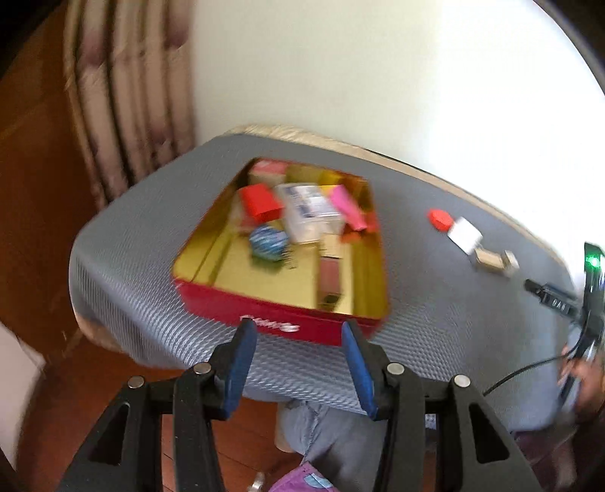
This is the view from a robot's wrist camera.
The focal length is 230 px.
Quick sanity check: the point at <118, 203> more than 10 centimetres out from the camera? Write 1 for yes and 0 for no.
1
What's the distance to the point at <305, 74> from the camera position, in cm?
50.5 centimetres.
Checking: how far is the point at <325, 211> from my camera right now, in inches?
11.0 inches.
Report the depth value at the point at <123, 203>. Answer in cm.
30.4 centimetres.
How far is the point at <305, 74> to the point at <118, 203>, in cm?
57.5 centimetres.
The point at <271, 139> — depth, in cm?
53.5 centimetres.
